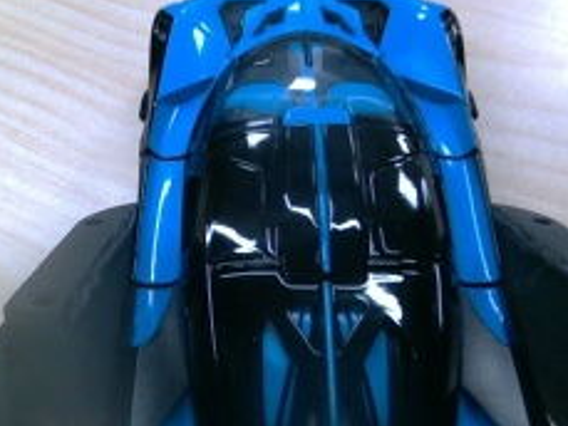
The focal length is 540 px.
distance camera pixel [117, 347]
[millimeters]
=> About 74 mm.
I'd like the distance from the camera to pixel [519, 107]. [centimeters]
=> Pixel [519, 107] sits about 13.4 cm away.
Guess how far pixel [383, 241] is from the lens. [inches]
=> It's about 2.9 in away.
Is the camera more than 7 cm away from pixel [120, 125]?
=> Yep.
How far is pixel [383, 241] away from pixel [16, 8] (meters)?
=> Somewhere around 0.136 m.
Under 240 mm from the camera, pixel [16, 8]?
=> Yep.
